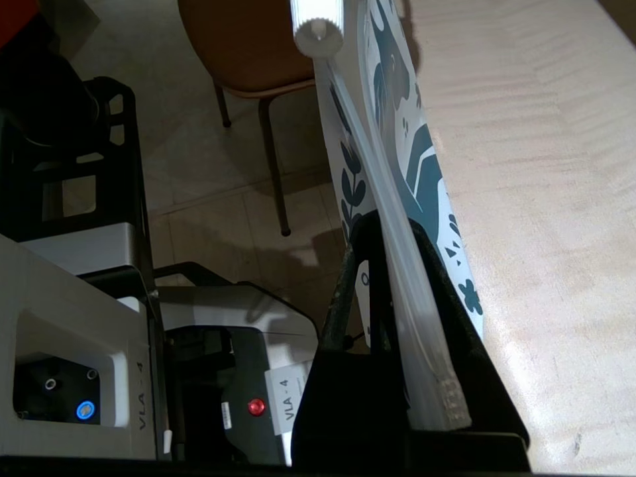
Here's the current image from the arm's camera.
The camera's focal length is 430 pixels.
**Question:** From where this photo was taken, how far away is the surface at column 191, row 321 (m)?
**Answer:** 0.77

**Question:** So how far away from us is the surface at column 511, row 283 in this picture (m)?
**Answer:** 0.23

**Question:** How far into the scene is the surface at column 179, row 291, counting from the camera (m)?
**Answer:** 0.80

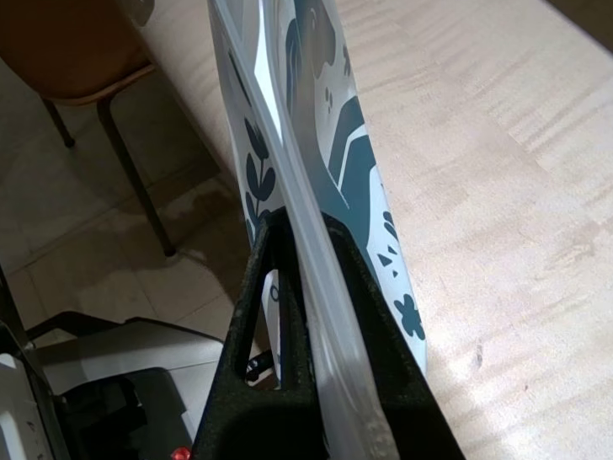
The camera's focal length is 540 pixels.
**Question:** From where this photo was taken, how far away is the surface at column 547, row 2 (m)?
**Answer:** 0.34

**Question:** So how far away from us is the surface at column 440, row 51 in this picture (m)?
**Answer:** 0.33

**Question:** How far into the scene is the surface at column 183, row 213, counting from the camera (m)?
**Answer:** 1.14

